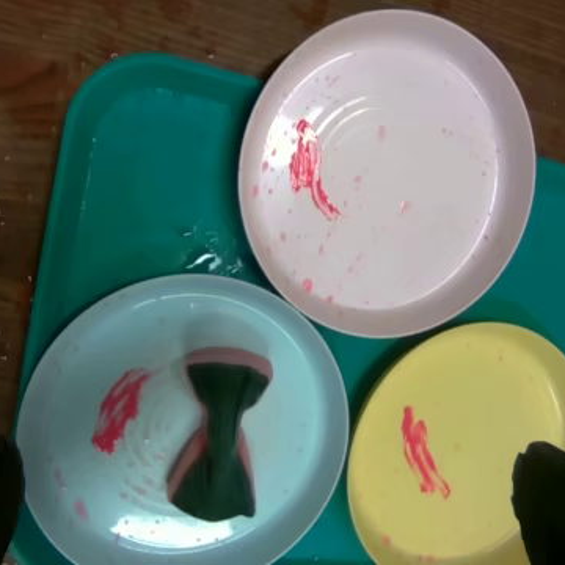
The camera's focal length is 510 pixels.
vertical gripper-frame offset to the sponge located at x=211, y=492?
down: 6.1 inches
Tell me the horizontal and vertical moves to align the end effector with the light blue plate located at x=105, y=515.
left: 3.8 inches, down: 7.1 inches
How close are the fingertips to the teal tray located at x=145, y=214, distance-wise?
approx. 8.7 inches
Looking at the gripper, is the sponge off to its left or its right?
left
What advance is still needed to bring the fingertips level with the light blue plate located at x=105, y=515?
approx. 5.4 inches
